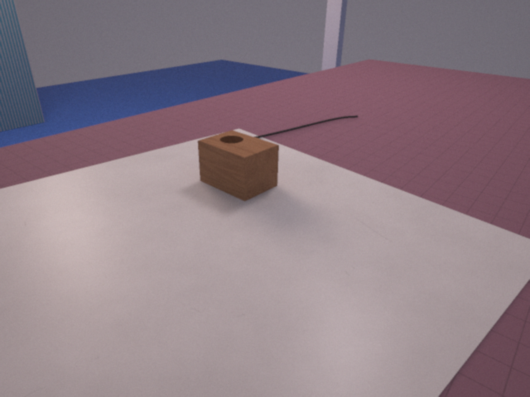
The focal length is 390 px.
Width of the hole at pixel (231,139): 2 cm
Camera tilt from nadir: 62°
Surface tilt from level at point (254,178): 90°
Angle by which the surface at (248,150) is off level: 1°
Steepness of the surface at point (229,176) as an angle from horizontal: 90°
